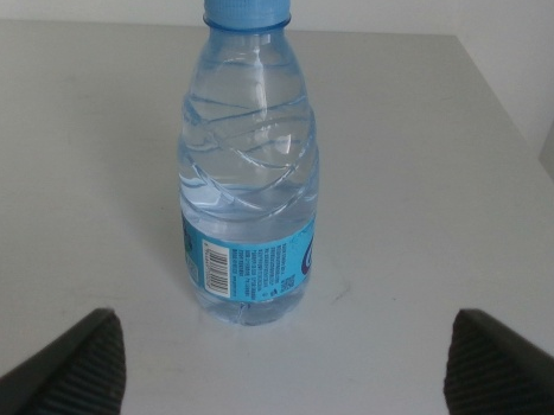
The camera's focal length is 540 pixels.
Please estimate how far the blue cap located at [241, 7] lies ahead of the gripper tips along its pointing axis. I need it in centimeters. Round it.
roughly 10 cm
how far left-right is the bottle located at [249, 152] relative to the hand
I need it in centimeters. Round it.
left: 1 cm
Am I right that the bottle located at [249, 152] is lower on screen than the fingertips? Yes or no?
no
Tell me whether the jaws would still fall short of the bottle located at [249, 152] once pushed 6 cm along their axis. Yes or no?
yes
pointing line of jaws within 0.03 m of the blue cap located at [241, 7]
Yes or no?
no
